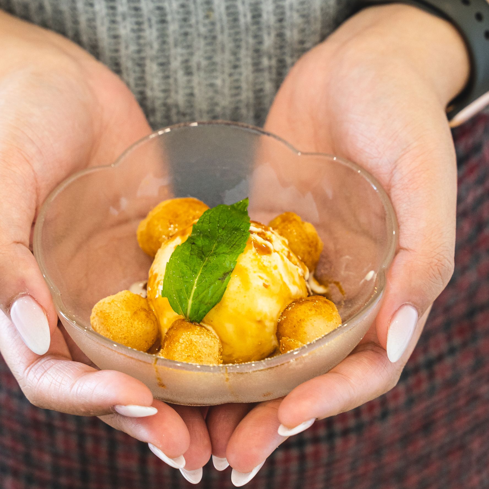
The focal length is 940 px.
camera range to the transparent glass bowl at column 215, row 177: 364 millimeters
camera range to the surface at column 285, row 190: 361 millimeters
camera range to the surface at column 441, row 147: 328 millimeters
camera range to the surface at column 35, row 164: 329 millimeters
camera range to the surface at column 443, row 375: 450 millimeters
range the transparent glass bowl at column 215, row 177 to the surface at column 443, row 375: 168 millimeters
